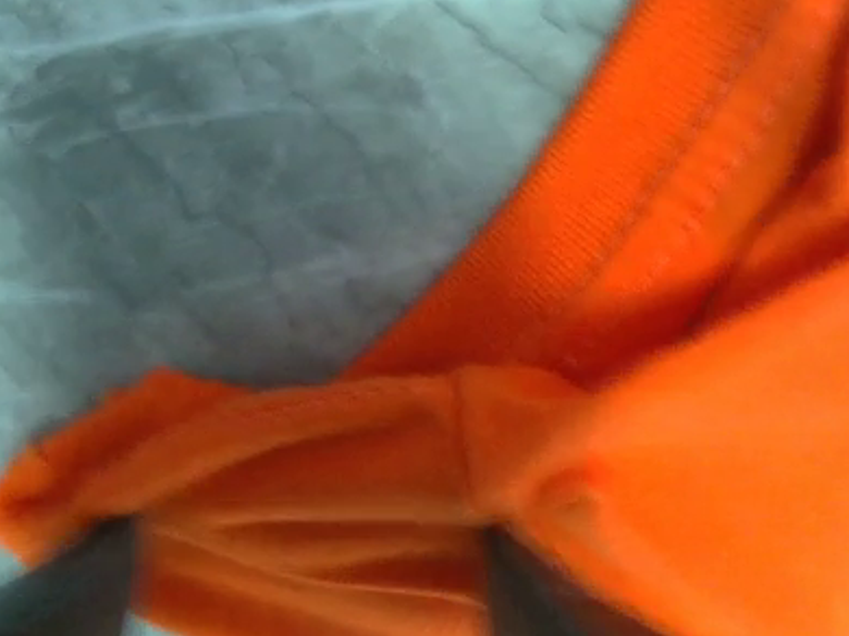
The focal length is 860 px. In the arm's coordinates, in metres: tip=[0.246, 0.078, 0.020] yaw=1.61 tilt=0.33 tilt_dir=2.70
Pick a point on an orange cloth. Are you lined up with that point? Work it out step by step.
Orange cloth: pixel (728, 364)
Spot straight below the gripper: (307, 538)
Gap right in the picture ≈ 0.066 m
Gap up in the picture ≈ 0.032 m
Picture right, in the arm's axes = (cos(yaw), sin(yaw)) = (cos(1.61), sin(1.61)) = (-0.039, 0.999)
Picture up, in the arm's axes = (-sin(yaw), cos(yaw)) = (-0.999, -0.039)
Move = gap right × picture right + gap up × picture up = 0.066 × (-0.039, 0.999) + 0.032 × (-0.999, -0.039) = (-0.035, 0.065) m
Target = tip + move = (0.246, 0.078) + (-0.035, 0.065) = (0.211, 0.143) m
Length of the move = √((-0.035)² + 0.065²) = 0.074 m
Lined up (within 0.02 m)? 0.074 ≥ 0.02, so no
